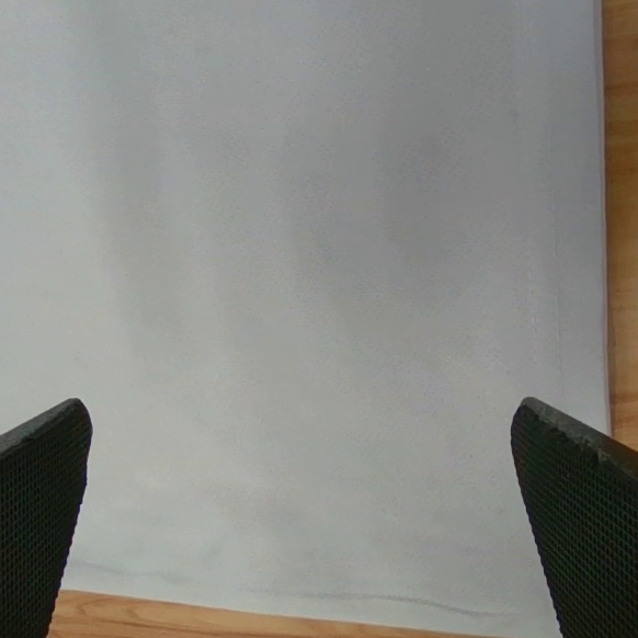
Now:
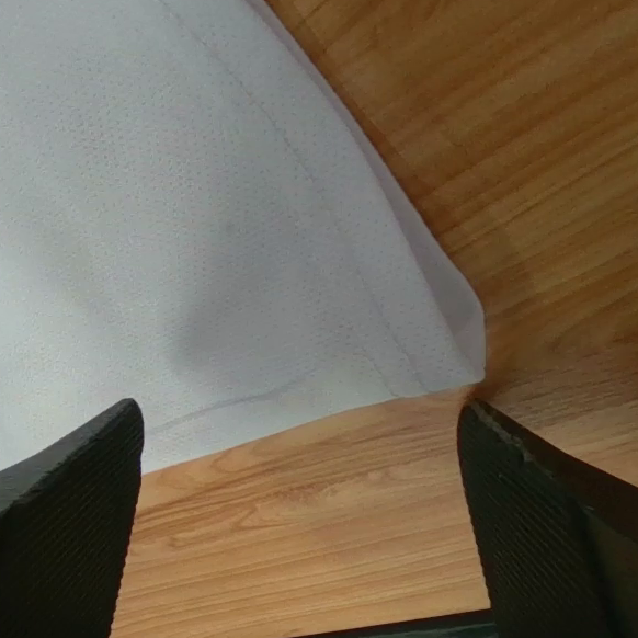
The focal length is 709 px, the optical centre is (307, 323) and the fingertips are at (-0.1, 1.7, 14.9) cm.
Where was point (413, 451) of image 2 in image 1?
out of view
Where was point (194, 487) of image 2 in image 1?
[329, 633]
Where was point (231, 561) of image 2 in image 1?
out of view
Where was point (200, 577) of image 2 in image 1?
out of view
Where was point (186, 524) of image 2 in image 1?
out of view
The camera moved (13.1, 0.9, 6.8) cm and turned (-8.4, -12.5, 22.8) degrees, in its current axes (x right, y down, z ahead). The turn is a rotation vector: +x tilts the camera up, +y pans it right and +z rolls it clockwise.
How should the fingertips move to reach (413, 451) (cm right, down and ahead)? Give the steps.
In image 1: out of view, so can't triangulate
Depth by eye: about 16.0 cm
Right of the camera = (x - centre x) * depth / focal length = (413 - 307) * 16.0 / 709 = 2.4 cm
Down from the camera = (y - centre y) * depth / focal length = (451 - 323) * 16.0 / 709 = 2.9 cm
Offset = (right, down, depth) - fingertips = (2.4, 2.9, 16.0) - (-0.1, 1.7, 14.9) = (2.5, 1.2, 1.1) cm
Between the fingers? maybe
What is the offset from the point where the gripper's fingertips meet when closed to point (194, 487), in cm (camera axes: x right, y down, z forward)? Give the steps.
In image 1: (329, 633)
Lens distortion: small
Corrected for the turn = (329, 633) rotated by (8.4, 12.5, -22.8) degrees = (578, 467)
Shift in x = 578 - 194 = 384 px
Pixels from centre = 578 - 307 = 271 px
Depth = (focal length * move right - pixels from centre * move ahead) / shift = (709 * 13.1 - 271 * 6.8) / 384 = (9287.9 - 1842.8) / 384 = 7445.1 / 384 = 19.4 cm
Right of the camera = (x - centre x) * depth / focal length = (194 - 307) * 19.4 / 709 = -3.1 cm
Down from the camera = (y - centre y) * depth / focal length = (487 - 323) * 19.4 / 709 = 4.5 cm
Offset = (right, down, depth) - fingertips = (-3.1, 4.5, 19.4) - (-0.1, 1.7, 14.9) = (-3.0, 2.8, 4.5) cm
Between the fingers? no
